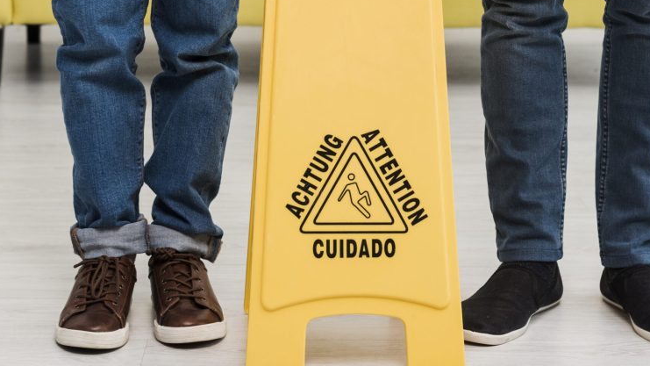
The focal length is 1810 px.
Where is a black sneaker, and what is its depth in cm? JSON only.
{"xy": [510, 302], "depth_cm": 278.6}
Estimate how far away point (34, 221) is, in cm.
336.0
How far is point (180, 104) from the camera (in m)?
2.838
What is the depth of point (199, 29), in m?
2.823
